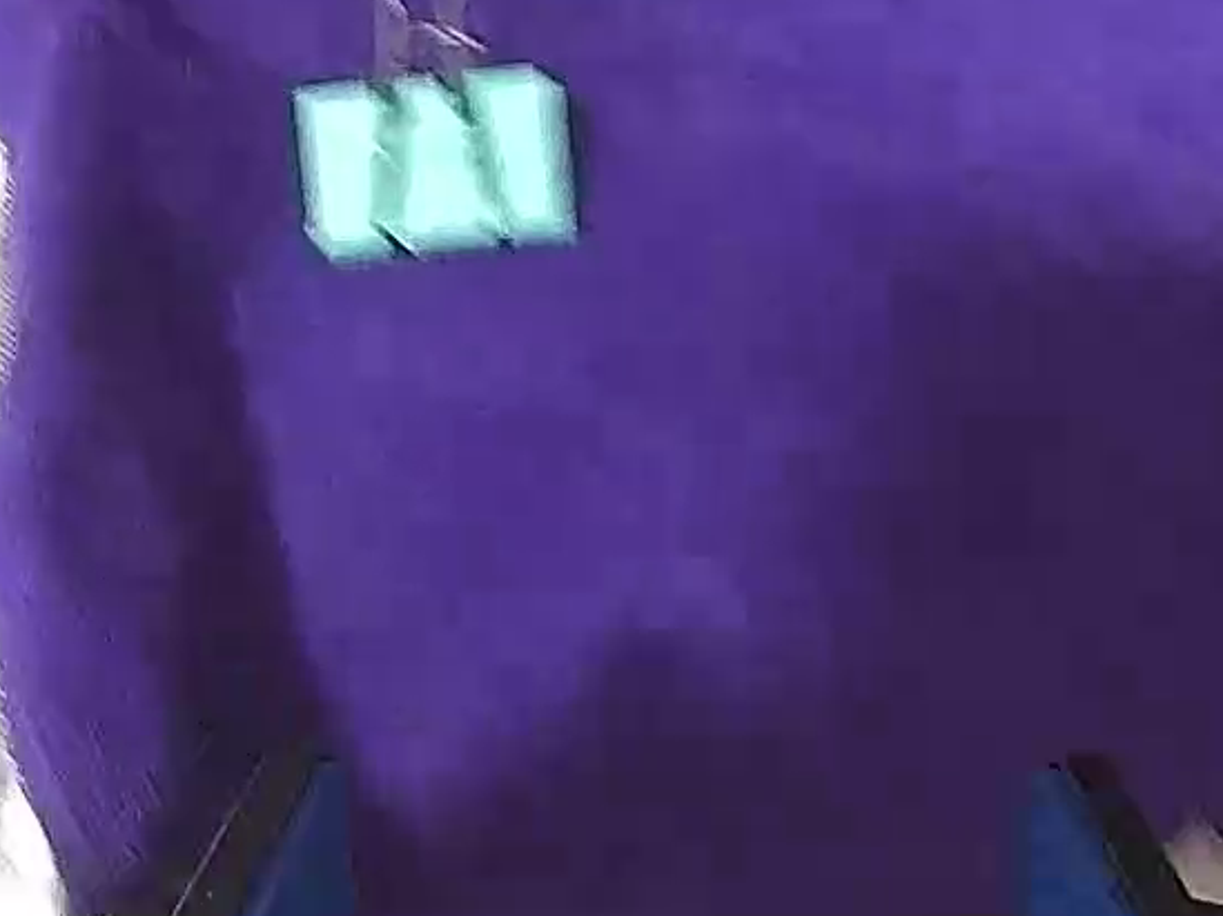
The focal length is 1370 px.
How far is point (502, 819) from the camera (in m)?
0.177
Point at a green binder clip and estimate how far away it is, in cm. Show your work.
Location: (444, 154)
Edge pixels: (295, 94), (541, 70)
Span in the image = √((541 − 295)² + (94 − 70)²) = 247 px
Actual span ≈ 4.1 cm
Distance from the camera = focal length × actual span ÷ span in the image = 1370 × 4.1 ÷ 247 = 22.7 cm
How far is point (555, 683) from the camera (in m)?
0.188
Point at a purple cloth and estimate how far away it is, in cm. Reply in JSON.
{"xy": [1039, 344], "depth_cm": 22.1}
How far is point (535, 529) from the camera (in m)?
0.201
